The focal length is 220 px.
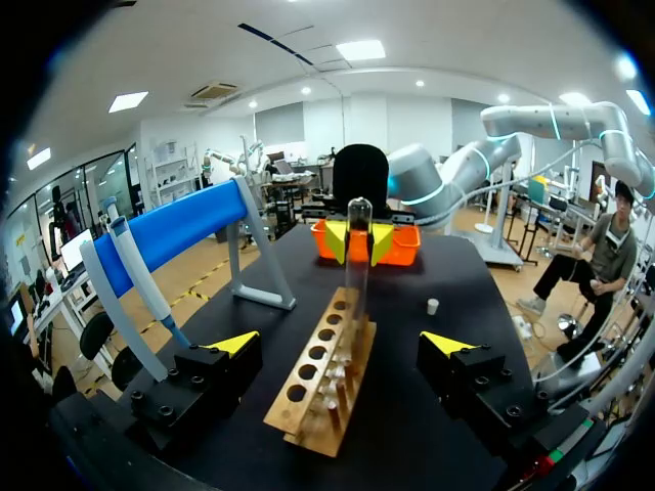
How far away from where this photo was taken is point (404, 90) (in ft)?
11.93

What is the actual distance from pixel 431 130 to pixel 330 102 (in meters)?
2.55

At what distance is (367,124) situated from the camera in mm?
4389

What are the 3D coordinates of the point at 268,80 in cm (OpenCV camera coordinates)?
(-126.9, -320.6, 284.0)

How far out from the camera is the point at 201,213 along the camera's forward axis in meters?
0.26

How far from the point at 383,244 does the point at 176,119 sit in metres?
5.37

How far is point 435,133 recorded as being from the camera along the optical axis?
412.9cm

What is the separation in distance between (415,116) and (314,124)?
2.50 meters

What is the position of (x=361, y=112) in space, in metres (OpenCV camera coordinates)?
(0.550, -3.389, 4.281)

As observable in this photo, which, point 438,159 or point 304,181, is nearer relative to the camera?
point 304,181

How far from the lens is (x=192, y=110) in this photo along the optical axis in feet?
10.62

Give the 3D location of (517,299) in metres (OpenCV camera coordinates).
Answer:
(1.558, 0.376, 1.392)

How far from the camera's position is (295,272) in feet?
1.84

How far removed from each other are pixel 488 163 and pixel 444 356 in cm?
46.5

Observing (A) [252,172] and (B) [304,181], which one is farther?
(A) [252,172]

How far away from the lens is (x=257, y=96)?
3.50 metres

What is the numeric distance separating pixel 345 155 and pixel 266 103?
5.73 meters

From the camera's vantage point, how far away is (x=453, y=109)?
12.183 ft

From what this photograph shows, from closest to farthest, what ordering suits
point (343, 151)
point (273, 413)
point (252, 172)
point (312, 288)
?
point (273, 413)
point (343, 151)
point (312, 288)
point (252, 172)

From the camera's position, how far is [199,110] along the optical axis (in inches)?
130.06

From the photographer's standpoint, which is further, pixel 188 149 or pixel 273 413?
pixel 188 149

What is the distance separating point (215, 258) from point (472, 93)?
18.069 ft

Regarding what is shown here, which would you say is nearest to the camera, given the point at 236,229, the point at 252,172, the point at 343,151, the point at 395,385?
the point at 343,151
